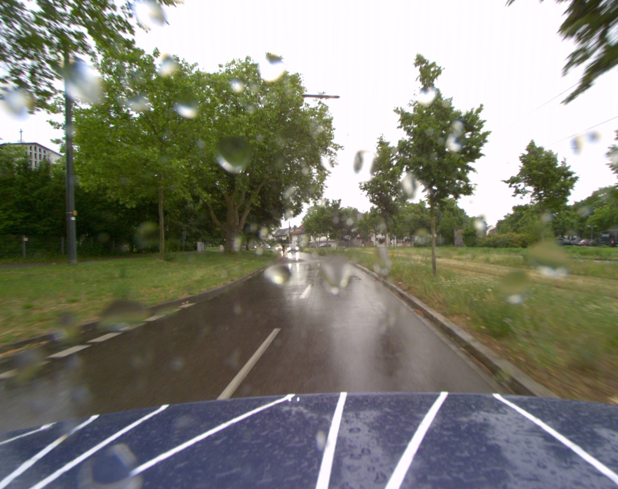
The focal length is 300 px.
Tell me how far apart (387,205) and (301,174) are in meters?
9.72

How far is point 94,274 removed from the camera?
13109 mm

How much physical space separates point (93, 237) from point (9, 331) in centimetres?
2054

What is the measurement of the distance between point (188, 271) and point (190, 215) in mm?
37398

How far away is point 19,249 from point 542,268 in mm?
28357

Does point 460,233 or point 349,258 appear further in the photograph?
point 460,233

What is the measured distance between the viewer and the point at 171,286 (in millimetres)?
11569

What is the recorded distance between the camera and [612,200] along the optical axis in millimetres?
10970

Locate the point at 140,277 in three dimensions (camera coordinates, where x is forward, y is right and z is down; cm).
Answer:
(1325, -678, 135)

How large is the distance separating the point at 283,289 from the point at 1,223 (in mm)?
16890

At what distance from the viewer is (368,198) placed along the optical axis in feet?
51.8

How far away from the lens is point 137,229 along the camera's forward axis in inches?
1349

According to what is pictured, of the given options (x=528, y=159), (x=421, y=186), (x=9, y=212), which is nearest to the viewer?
(x=421, y=186)

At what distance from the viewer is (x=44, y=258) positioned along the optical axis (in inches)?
795

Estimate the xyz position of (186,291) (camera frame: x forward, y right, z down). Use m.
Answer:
(10.87, -4.08, 1.62)

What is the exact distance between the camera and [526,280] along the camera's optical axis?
10.3 metres

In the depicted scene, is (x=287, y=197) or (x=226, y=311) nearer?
(x=226, y=311)

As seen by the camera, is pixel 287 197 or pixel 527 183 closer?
pixel 527 183

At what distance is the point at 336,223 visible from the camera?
36.3 metres

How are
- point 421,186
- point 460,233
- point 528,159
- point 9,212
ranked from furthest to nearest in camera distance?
point 460,233
point 9,212
point 528,159
point 421,186

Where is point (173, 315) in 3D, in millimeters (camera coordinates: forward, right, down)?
(7977, -3307, 1788)

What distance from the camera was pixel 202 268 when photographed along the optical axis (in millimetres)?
17605

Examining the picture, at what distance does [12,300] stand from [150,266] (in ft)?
26.1
